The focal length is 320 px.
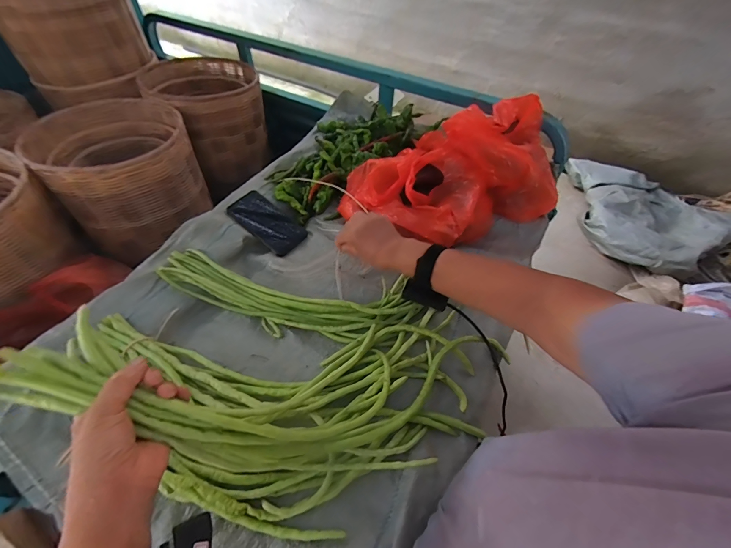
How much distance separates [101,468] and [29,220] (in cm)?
71.6

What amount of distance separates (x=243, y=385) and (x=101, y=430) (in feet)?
0.67

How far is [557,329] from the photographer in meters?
0.34

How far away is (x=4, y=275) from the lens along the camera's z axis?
0.65 m

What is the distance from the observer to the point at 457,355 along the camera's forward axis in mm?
490

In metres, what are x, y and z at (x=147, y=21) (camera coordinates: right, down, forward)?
(-0.778, -0.902, 1.150)

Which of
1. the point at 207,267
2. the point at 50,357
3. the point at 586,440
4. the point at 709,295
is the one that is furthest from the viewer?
the point at 709,295

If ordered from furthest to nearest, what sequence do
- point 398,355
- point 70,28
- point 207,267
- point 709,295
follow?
point 709,295 > point 70,28 > point 207,267 > point 398,355

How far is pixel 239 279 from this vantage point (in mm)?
578

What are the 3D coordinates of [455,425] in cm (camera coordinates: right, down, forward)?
(12.3, 20.7, 43.9)

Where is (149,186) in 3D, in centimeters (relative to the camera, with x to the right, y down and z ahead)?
(-51.9, -21.1, 77.3)

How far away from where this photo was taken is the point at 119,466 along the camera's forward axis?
25.0 centimetres

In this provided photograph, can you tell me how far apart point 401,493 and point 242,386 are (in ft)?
0.81

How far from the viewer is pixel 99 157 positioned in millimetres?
869

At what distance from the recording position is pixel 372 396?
0.44 meters

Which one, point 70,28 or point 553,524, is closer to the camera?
point 553,524

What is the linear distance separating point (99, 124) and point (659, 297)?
2.41 m

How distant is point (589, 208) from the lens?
2.04m

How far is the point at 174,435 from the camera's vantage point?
302mm

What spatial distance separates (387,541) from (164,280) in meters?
0.52

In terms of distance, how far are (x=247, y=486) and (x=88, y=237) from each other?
82.3 cm

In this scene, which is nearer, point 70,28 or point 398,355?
point 398,355

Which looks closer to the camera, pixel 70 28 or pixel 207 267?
pixel 207 267
